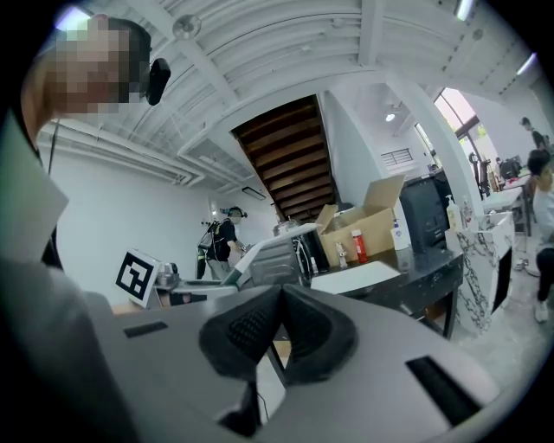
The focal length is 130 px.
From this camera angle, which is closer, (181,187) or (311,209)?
(181,187)

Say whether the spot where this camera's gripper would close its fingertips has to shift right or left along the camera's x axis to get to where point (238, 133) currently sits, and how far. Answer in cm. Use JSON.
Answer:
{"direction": "left", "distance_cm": 61.7}

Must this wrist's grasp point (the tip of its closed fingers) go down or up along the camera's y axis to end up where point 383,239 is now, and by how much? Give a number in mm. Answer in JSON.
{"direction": "down", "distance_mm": 81}

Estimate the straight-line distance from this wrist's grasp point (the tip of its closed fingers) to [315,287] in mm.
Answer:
628

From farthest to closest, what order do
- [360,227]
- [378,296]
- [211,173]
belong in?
1. [211,173]
2. [360,227]
3. [378,296]

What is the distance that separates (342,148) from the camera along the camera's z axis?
5.389ft

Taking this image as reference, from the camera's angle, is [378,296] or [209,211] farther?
[209,211]

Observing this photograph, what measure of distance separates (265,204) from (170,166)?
10.995 feet

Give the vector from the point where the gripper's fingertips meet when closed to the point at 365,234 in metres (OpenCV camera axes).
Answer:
(0.586, 0.043, 0.691)

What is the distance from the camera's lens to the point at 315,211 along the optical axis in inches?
116.72

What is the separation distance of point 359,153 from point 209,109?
1.92 meters

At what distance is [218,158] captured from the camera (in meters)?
2.24

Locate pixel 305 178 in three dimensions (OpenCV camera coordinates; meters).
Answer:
(0.454, -0.768, 2.338)

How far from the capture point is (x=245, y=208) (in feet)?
12.74

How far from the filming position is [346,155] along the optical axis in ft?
5.18

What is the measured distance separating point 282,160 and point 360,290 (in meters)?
2.13

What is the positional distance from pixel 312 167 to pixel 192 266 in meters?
2.72

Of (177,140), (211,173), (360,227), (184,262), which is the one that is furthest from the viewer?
(211,173)

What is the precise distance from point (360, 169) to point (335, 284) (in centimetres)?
136.1

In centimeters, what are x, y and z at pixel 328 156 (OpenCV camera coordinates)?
(80.1, -107.1, 199.0)

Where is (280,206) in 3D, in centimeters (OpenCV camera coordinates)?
(-1.3, -30.4, 288.6)

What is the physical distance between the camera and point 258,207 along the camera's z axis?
459.6 centimetres

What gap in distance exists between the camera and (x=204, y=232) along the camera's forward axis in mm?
2340

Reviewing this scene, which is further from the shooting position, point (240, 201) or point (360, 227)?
point (240, 201)

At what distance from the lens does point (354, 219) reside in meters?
1.29

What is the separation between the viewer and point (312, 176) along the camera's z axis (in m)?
2.32

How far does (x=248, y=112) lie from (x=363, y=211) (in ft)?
5.75
